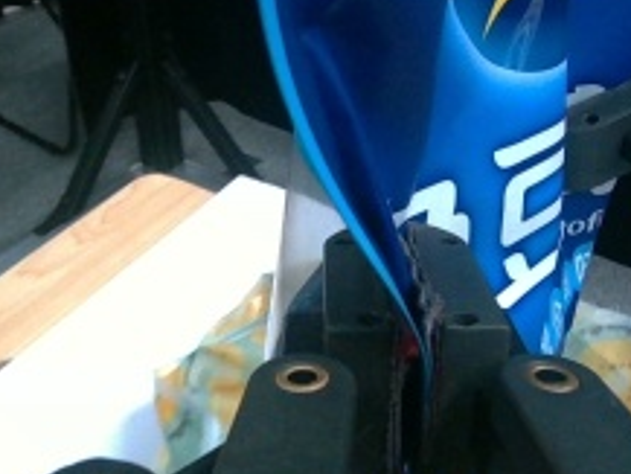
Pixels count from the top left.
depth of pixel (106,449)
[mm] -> ~358 mm
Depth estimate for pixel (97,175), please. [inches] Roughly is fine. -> ~58 in
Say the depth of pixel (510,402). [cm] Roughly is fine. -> ~7 cm
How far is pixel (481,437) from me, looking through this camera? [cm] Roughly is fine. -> ~8 cm
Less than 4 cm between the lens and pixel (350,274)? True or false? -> false
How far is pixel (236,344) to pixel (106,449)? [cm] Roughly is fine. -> ~10 cm
